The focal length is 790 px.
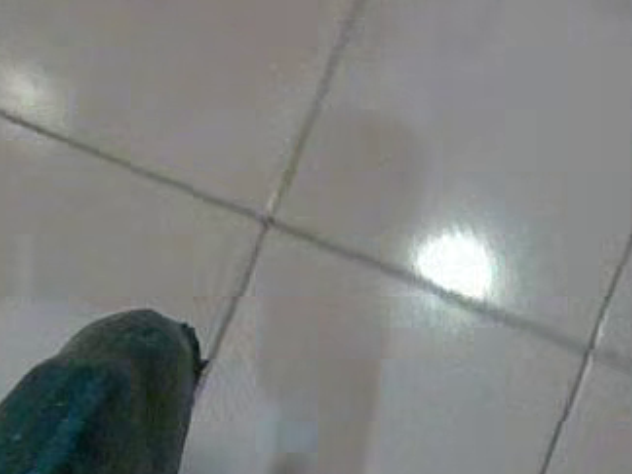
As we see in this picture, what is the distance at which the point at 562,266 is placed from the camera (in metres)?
0.650

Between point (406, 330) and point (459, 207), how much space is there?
11.1 centimetres

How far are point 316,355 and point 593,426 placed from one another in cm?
23.6

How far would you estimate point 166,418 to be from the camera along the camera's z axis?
8.8cm

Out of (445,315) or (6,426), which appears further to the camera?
(445,315)

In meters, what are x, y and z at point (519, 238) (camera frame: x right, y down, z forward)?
(0.170, 0.002, 0.656)

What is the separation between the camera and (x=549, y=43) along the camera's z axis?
2.226ft

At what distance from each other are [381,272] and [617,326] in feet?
0.661

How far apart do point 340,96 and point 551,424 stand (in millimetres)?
323

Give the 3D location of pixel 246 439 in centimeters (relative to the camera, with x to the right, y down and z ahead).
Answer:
(-5.6, 16.6, 64.6)

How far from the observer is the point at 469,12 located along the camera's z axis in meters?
0.685

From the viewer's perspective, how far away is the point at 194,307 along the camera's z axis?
2.168 feet

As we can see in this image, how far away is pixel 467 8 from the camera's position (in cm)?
68.6

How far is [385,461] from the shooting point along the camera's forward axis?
0.637 meters

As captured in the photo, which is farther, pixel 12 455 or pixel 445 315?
pixel 445 315

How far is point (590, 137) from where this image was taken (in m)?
0.665

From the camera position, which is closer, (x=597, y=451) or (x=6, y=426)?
(x=6, y=426)

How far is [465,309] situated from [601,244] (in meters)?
0.127

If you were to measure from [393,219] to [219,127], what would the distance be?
0.162m

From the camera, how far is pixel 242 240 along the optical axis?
2.187ft

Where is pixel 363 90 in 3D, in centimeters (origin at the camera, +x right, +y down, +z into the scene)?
(4.1, -12.1, 67.9)
